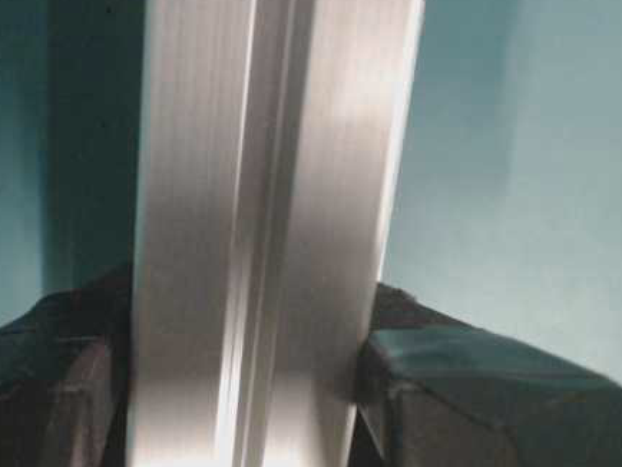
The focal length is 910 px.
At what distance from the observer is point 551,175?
0.169 m

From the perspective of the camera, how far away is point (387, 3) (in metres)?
0.104

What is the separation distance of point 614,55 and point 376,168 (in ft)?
0.239

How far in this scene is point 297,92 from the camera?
10.6 cm

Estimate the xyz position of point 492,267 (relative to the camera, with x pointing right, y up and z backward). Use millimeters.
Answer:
(34, -6, -175)

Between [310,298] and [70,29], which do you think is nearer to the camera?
[310,298]

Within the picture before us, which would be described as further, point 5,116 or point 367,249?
point 5,116

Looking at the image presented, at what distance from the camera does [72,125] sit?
160 millimetres

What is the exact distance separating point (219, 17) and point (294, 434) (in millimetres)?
53

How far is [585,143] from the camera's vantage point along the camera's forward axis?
16.7 centimetres

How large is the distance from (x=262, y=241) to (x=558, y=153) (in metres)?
0.076

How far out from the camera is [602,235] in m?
0.174

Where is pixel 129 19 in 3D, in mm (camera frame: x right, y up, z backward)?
(-33, 39, -162)

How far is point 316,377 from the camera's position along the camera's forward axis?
11.6cm

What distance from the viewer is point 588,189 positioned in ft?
0.560

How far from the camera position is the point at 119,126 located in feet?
0.549

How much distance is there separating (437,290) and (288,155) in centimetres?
7.7

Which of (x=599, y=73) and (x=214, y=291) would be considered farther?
(x=599, y=73)

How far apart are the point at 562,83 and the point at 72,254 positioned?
0.316ft

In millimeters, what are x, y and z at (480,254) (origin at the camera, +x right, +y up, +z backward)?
(32, -4, -174)

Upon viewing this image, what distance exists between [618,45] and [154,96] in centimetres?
9.3
